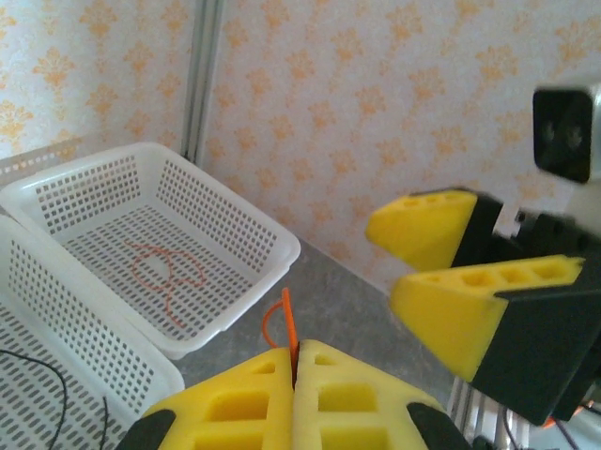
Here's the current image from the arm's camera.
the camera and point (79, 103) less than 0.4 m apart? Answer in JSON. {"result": false}
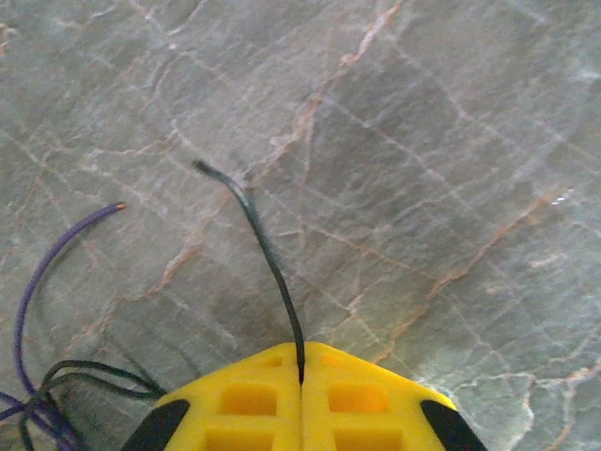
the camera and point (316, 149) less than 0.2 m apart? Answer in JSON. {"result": true}
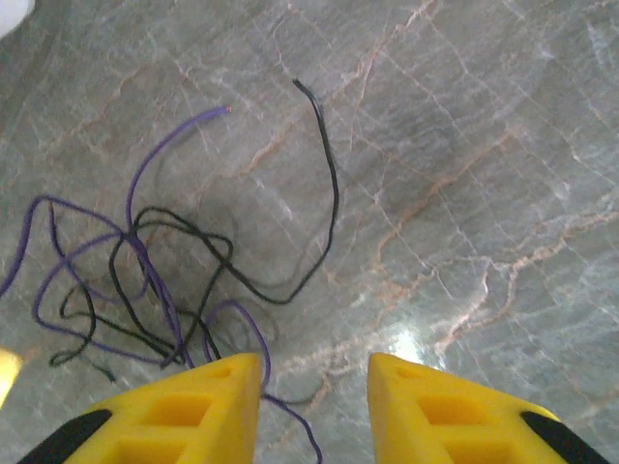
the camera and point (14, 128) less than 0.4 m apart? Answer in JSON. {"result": true}
